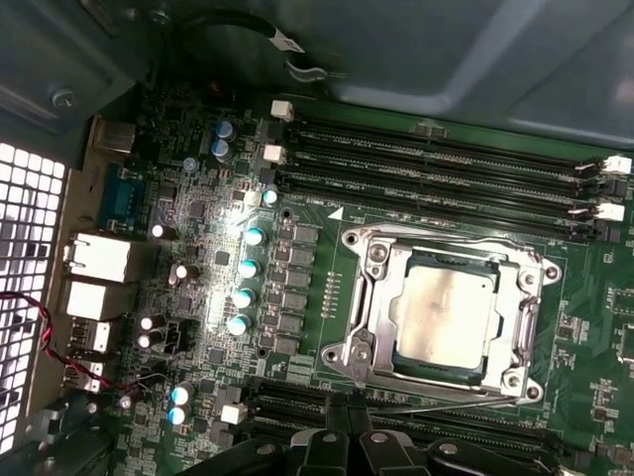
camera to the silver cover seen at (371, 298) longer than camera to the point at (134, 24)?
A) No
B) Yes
B
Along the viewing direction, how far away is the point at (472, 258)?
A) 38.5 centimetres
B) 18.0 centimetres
B
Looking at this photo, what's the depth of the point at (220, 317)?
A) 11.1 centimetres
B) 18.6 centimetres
B
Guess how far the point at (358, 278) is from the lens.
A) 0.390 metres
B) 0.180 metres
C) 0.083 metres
B
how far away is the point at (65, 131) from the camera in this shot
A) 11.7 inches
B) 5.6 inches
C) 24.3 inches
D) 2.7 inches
B
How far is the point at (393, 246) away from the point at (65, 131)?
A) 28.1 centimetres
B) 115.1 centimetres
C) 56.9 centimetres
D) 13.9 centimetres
D
